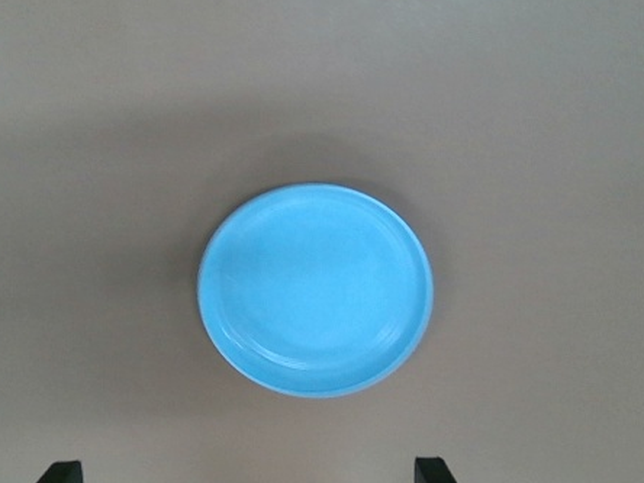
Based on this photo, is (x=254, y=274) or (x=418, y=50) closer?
(x=418, y=50)

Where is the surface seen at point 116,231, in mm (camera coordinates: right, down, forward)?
(-179, -9, 479)

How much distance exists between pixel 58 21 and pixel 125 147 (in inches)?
4.15

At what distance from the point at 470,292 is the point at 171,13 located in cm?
33.7

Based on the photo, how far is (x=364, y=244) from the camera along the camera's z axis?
18.99 inches

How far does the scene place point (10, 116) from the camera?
44.5 cm

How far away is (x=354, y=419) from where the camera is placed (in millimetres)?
544

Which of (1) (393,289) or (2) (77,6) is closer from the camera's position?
(2) (77,6)

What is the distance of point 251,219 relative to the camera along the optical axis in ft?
1.54

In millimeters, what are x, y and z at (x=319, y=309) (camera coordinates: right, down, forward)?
(-3, 61, 503)

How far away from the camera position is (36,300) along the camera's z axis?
497mm

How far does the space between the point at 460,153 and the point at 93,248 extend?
32.3 cm

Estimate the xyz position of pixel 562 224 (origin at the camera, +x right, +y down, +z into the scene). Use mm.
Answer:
(201, -14, 485)

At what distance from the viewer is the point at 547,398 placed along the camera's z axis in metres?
0.54

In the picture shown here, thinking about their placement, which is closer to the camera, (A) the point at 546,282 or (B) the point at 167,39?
(B) the point at 167,39

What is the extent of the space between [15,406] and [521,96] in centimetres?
54.4

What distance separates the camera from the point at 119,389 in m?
0.53

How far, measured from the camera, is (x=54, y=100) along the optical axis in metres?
0.44

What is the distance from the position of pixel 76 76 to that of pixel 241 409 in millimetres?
333

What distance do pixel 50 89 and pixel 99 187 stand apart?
8.6 cm

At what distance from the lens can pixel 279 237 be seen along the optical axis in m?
0.48
